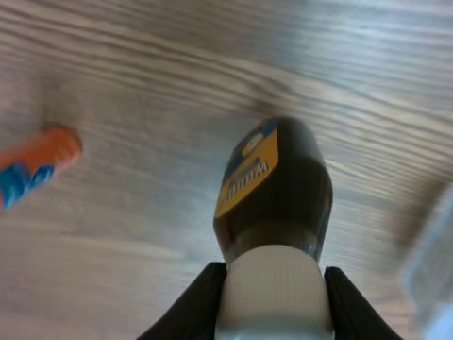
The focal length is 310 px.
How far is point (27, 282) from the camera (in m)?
0.272
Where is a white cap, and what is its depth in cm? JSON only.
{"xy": [275, 286], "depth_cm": 7.5}
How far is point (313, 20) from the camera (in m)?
0.176
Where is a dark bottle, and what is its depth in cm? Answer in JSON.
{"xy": [275, 202], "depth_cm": 10.9}
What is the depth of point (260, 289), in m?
0.074
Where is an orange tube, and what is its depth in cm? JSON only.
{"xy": [8, 174], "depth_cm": 15.7}
